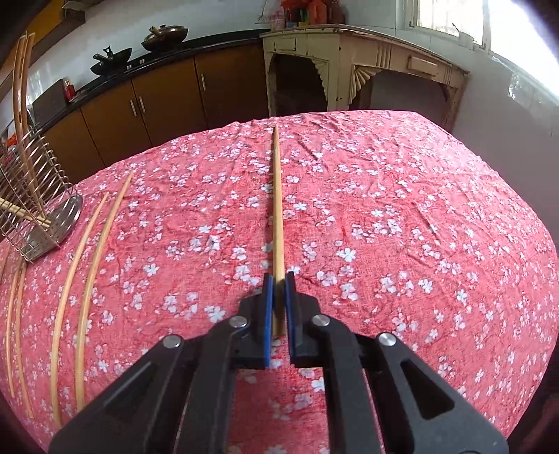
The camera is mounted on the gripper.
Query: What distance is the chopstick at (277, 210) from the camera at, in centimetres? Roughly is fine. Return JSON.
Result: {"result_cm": 16}
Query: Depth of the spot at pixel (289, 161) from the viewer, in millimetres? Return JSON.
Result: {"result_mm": 217}
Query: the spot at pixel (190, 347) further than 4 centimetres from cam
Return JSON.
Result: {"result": true}
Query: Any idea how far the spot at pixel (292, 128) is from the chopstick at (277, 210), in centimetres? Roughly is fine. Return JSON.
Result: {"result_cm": 17}
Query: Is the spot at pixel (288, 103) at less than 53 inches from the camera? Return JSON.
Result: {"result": true}
